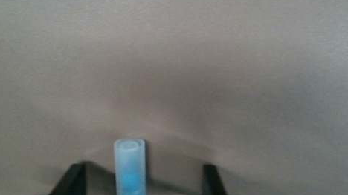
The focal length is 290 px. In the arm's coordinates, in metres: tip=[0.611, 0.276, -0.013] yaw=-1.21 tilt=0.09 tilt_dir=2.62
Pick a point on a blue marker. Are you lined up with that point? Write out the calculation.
Blue marker: pixel (131, 192)
Where the gripper would land: (146, 179)
Error right in the picture ≈ -0.005 m
Error up in the picture ≈ 0.002 m
Picture right, in the arm's axes = (cos(yaw), sin(yaw)) = (cos(-1.21), sin(-1.21)) = (0.353, -0.936)
Picture up, in the arm's axes = (-sin(yaw), cos(yaw)) = (0.936, 0.353)
Move = error right · picture right + error up · picture up = -0.005 · (0.353, -0.936) + 0.002 · (0.936, 0.353) = (0.000, 0.005) m
New position = tip + move = (0.611, 0.276) + (0.000, 0.005) = (0.611, 0.281) m
Distance to move = √(0.000² + 0.005²) = 0.005 m
Lined up (within 0.02 m)? 0.005 < 0.02, so yes
